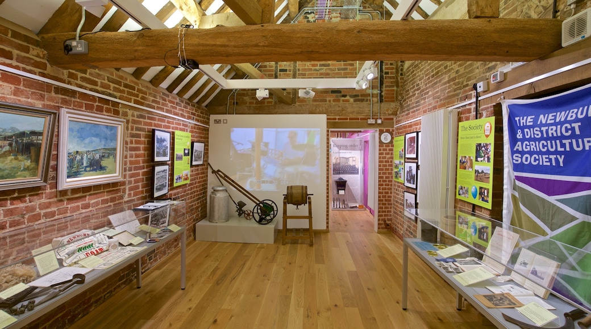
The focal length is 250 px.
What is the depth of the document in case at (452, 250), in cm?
229.5
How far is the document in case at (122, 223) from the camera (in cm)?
261.7
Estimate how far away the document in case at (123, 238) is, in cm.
249.6
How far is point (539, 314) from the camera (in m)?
1.445
